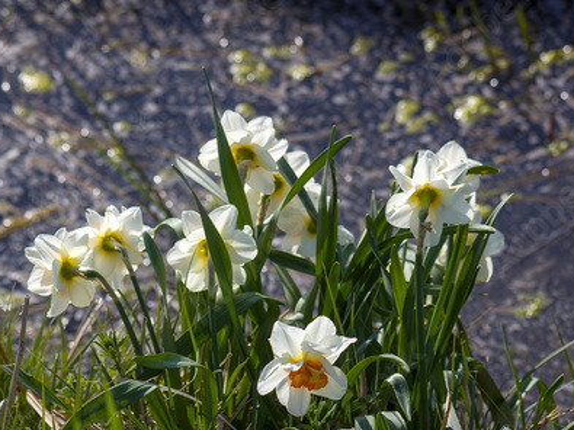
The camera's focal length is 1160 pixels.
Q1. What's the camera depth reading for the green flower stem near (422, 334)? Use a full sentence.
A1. In this image, the depth of the green flower stem near (422, 334) is roughly 951 mm.

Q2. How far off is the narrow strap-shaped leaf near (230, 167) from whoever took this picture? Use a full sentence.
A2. The range from the camera to the narrow strap-shaped leaf near (230, 167) is 975 mm.

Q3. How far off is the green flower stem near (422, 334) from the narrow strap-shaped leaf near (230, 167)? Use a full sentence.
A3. The estimated distance from the green flower stem near (422, 334) to the narrow strap-shaped leaf near (230, 167) is 212 mm.

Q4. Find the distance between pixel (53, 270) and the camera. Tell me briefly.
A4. The z-distance from the camera to pixel (53, 270) is 936 mm.

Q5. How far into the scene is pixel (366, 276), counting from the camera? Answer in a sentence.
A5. The distance between the camera and pixel (366, 276) comes out to 1036 mm.

